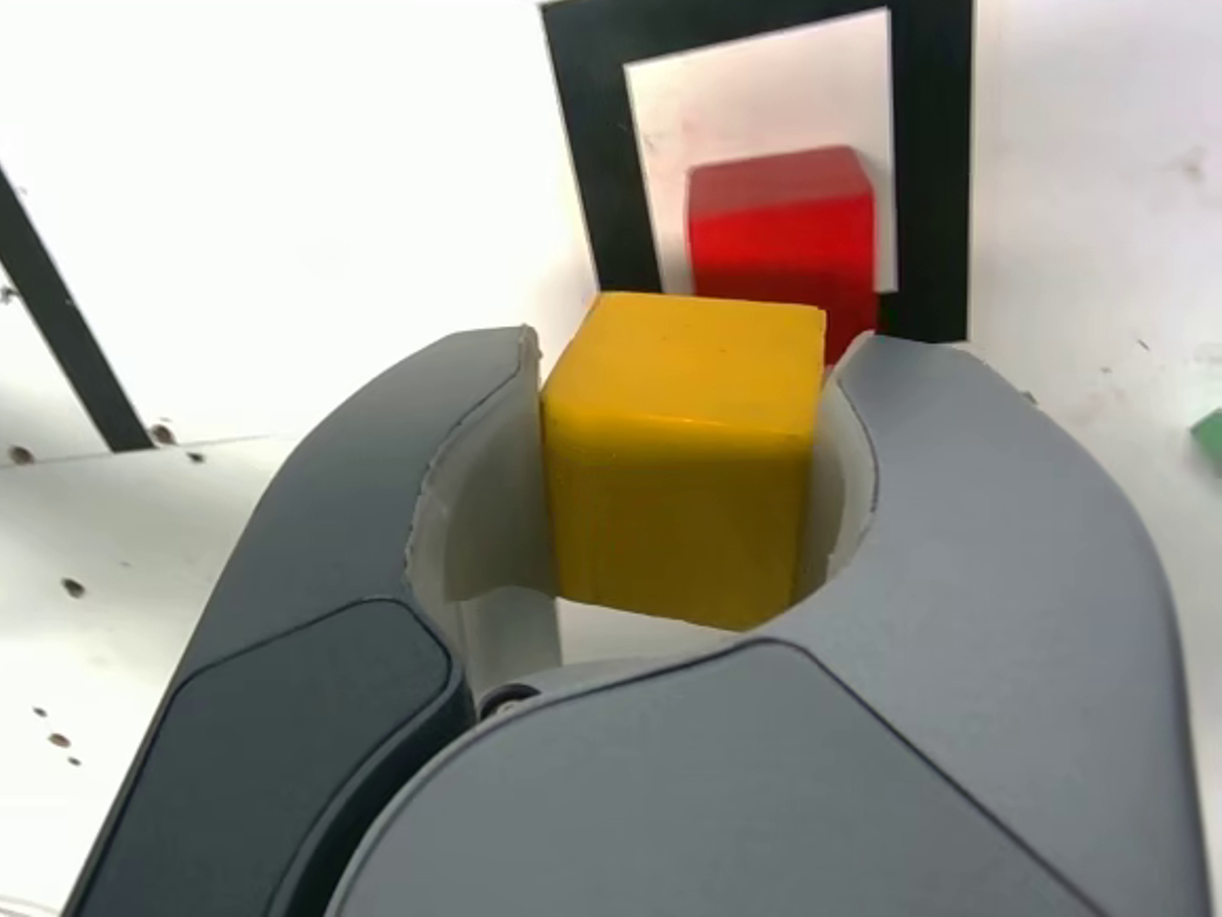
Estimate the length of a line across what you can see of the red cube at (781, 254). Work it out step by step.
Actual size ≈ 3.9 cm
Endpoints: (690, 254), (875, 254)
Apparent size = 875 − 690 = 185 px
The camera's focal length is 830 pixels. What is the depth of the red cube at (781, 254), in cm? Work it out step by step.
Depth = focal length × actual size / apparent size = 830 × 3.9 / 185 = 17.5 cm
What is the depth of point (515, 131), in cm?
21.6
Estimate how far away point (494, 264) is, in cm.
23.7
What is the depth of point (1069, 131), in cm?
19.4
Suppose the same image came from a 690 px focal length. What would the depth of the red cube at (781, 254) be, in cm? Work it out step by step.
Depth = focal length × actual size / apparent size = 690 × 3.9 / 185 = 14.5 cm
